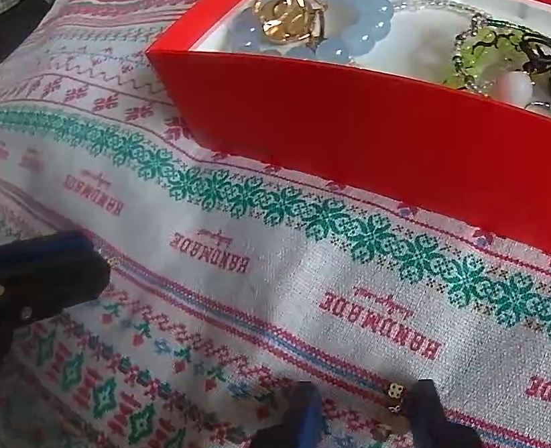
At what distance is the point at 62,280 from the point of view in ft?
0.420

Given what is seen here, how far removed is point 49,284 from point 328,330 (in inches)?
3.71

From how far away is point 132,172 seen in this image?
6.93 inches

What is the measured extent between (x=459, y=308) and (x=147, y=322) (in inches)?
4.30

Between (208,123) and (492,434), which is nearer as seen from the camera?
(492,434)

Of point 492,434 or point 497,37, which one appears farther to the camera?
point 497,37

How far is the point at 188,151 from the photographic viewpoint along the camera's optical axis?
0.187 metres

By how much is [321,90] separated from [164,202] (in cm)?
8.7

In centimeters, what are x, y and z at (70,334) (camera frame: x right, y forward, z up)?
(-8.6, 14.9, -4.0)

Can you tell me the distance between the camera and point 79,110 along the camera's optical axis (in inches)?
8.12

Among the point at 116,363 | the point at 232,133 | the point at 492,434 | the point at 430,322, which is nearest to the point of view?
the point at 492,434

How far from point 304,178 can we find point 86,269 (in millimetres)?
88

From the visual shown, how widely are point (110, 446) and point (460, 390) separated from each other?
0.121 meters

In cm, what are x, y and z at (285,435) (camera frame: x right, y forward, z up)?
(0.1, 8.6, -4.8)

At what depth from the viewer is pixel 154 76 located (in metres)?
0.212

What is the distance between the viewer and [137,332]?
0.473ft

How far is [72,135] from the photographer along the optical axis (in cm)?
19.6

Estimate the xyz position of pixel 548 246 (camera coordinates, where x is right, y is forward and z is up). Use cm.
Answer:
(8.7, 11.2, -0.5)

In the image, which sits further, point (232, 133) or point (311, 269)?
point (232, 133)

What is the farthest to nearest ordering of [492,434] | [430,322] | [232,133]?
[232,133]
[430,322]
[492,434]

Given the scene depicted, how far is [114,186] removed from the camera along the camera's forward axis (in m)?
0.175

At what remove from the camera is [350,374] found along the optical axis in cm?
11.5

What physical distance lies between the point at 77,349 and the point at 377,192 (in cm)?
13.0
